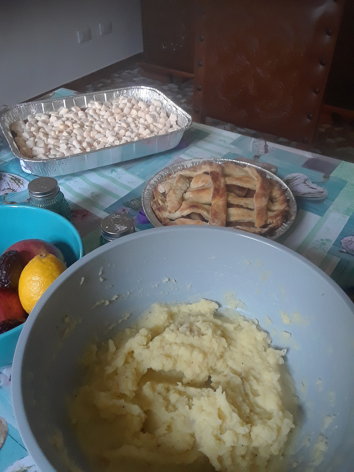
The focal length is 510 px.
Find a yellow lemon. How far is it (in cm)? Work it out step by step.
Location: (38, 278)
Edges: (21, 303), (54, 255)
Size in pixels = √((54 − 21)² + (303 − 255)²) = 58 px
Actual size ≈ 6.6 cm
Depth = focal length × actual size ÷ size in pixels = 510 × 6.6 ÷ 58 = 58.0 cm
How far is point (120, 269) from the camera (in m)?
0.60
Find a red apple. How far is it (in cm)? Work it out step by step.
Location: (35, 249)
Edges: (7, 248), (61, 251)
Size in pixels = √((61 − 7)² + (251 − 248)²) = 54 px
Actual size ≈ 6.6 cm
Depth = focal length × actual size ÷ size in pixels = 510 × 6.6 ÷ 54 = 62.3 cm
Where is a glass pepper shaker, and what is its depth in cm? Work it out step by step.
Location: (48, 196)
Edges: (31, 181), (71, 215)
Size in pixels = √((71 − 31)² + (215 − 181)²) = 52 px
Actual size ≈ 7.2 cm
Depth = focal length × actual size ÷ size in pixels = 510 × 7.2 ÷ 52 = 70.6 cm
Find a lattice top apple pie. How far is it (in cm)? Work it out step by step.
Location: (221, 197)
Edges: (153, 193), (288, 202)
Size in pixels = √((288 − 153)² + (202 − 193)²) = 135 px
Actual size ≈ 20.7 cm
Depth = focal length × actual size ÷ size in pixels = 510 × 20.7 ÷ 135 = 78.2 cm
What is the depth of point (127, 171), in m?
0.90
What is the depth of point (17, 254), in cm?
62.1
